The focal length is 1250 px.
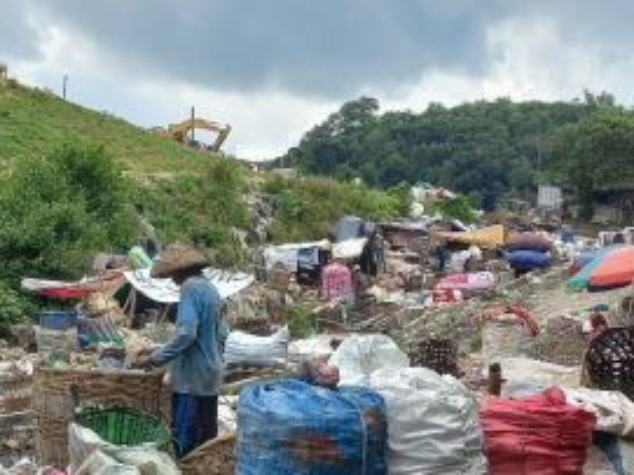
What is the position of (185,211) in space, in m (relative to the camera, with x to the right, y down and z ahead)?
(-3.03, -0.59, 28.89)

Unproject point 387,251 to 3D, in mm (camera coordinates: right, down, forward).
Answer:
(1755, 360, 31755)

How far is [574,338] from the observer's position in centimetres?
1241

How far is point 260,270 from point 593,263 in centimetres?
1195

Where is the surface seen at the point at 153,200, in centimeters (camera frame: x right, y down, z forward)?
(-373, -85, 2844)

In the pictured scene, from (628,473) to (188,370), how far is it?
2.08 meters

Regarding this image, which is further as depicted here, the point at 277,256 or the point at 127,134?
the point at 127,134

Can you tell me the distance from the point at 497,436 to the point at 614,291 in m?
15.5

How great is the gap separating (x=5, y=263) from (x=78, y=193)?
344 cm

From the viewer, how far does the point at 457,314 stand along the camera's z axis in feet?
66.5

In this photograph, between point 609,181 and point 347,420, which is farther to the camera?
point 609,181

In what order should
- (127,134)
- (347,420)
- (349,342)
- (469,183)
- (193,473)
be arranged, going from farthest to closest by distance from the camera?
1. (469,183)
2. (127,134)
3. (349,342)
4. (193,473)
5. (347,420)

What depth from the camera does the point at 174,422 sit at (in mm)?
6105

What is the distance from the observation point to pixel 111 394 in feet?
19.6

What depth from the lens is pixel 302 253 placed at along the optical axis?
26909 mm

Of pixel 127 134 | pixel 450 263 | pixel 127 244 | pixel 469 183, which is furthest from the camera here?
pixel 469 183

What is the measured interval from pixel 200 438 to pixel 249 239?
24.5 metres

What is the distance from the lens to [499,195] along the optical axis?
7660 centimetres

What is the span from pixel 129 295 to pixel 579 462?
580 inches

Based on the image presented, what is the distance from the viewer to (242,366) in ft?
39.2

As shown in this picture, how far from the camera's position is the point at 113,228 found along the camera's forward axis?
2358cm

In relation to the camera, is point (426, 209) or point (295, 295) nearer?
point (295, 295)

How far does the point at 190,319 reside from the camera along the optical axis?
5.90 m
